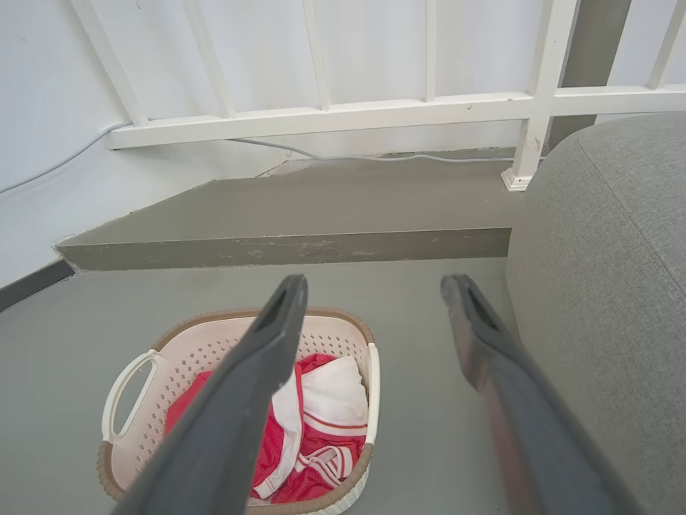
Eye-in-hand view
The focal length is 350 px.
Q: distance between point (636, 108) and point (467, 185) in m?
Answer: approximately 0.321 m
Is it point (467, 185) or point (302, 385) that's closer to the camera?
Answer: point (302, 385)
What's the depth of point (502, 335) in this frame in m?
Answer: approximately 0.079 m
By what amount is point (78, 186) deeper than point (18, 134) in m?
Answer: approximately 0.101 m
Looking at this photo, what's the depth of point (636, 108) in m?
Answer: approximately 0.575 m
